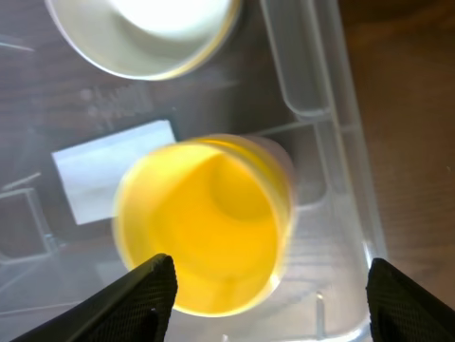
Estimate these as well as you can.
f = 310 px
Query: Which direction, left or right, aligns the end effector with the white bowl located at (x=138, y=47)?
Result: That's left.
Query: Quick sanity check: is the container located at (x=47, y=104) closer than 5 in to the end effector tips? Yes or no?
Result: no
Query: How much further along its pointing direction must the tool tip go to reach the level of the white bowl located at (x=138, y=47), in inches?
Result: Roughly 6.2 in ahead of the tips.
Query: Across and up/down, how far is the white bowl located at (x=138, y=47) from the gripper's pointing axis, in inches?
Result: Move the gripper 3.6 in left and 2.4 in up.
